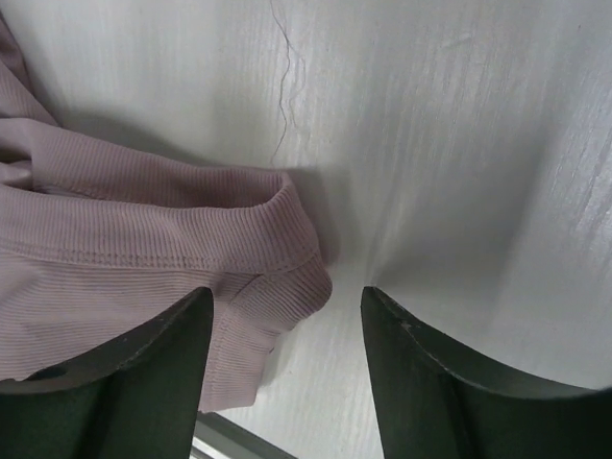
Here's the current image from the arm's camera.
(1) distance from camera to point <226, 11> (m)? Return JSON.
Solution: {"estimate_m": 0.14}
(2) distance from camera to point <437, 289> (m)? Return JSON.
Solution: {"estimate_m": 0.14}
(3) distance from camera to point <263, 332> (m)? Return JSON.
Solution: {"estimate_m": 0.16}
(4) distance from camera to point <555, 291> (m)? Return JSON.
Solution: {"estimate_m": 0.13}
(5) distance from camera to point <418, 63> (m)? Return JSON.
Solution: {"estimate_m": 0.12}
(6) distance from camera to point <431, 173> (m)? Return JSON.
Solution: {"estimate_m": 0.13}
